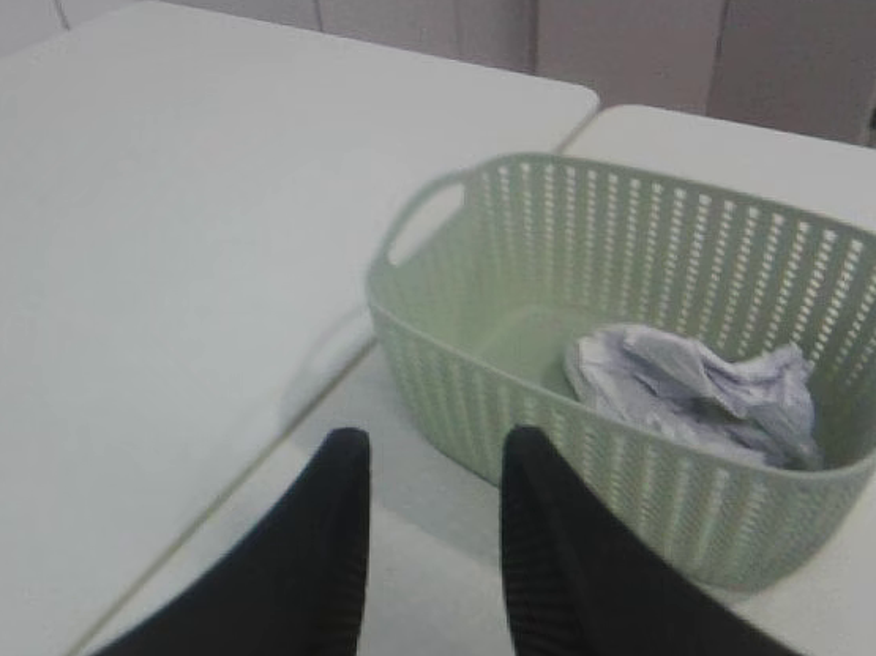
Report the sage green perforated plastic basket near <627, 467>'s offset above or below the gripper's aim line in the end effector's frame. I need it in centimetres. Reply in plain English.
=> The up/down offset of the sage green perforated plastic basket near <627, 467> from the tool axis, in the tool frame, is 8.7 centimetres down.
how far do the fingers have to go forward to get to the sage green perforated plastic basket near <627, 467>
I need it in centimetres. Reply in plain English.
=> The axial distance from the jaws to the sage green perforated plastic basket near <627, 467> is 13.2 centimetres.
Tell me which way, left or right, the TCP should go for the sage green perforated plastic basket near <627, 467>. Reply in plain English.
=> Horizontally, the sage green perforated plastic basket near <627, 467> is offset from the gripper to the right.
